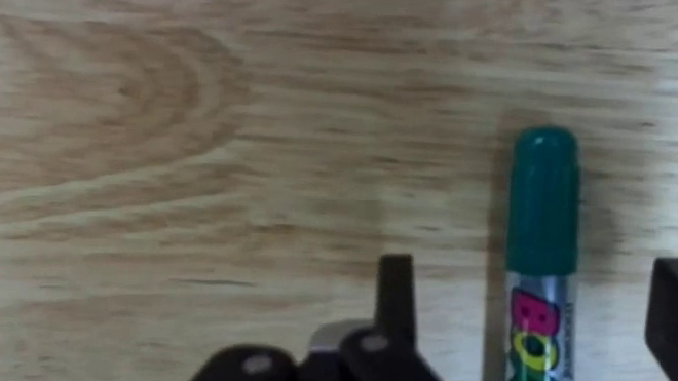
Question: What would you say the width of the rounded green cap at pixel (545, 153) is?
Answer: 1.6 cm

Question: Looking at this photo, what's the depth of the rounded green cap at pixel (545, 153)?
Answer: 17.2 cm

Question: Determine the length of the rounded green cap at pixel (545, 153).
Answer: 3.4 cm

